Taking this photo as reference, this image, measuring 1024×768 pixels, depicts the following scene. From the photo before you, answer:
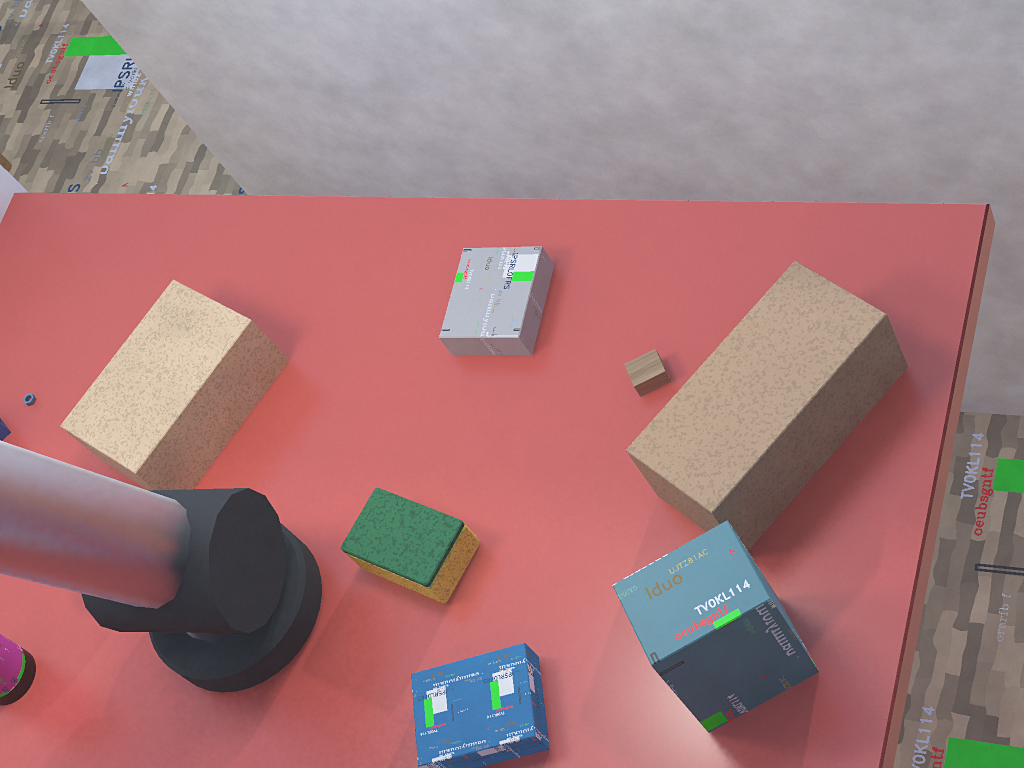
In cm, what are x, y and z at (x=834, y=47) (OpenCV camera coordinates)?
(28.7, -29.9, 160.8)

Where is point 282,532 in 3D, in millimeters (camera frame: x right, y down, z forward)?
(-173, 112, 1365)

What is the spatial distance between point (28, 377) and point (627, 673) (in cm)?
67.2

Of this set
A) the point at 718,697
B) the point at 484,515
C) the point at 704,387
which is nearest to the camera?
the point at 718,697

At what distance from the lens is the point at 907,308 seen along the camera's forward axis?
1.33 meters

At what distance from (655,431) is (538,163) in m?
0.70

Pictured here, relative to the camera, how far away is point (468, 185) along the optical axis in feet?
6.54

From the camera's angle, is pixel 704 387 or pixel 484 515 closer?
pixel 704 387

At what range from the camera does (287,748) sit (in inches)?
52.78

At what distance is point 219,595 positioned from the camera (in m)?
1.28

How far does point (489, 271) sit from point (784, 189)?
19.21 inches

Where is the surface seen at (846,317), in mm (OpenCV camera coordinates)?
(232, -46, 1253)

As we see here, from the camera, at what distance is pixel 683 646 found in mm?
1120

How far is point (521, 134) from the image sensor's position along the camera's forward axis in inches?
73.75

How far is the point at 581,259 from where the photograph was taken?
1.47m

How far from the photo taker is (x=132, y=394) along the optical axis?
148.6 cm

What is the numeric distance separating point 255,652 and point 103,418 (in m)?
0.26

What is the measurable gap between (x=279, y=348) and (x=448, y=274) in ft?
0.53

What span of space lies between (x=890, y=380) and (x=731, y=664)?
0.26m

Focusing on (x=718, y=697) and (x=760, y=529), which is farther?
(x=760, y=529)

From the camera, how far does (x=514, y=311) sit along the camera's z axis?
4.679 feet

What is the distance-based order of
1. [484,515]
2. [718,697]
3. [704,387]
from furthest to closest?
1. [484,515]
2. [704,387]
3. [718,697]
